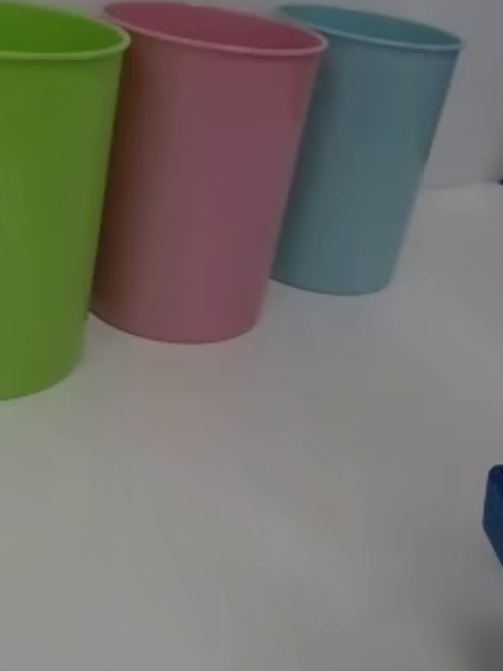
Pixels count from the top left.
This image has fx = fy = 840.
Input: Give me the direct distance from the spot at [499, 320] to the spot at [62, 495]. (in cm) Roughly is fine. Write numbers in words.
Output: Forty-three centimetres.
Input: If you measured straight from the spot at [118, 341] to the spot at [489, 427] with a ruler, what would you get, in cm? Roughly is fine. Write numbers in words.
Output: Twenty-six centimetres.
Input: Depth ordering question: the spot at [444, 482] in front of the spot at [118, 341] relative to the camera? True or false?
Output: True.
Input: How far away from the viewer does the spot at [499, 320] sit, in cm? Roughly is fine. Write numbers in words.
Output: Seventy-two centimetres.
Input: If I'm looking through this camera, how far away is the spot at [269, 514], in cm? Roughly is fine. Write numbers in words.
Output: Forty-six centimetres.
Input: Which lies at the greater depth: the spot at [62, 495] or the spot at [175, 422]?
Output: The spot at [175, 422].
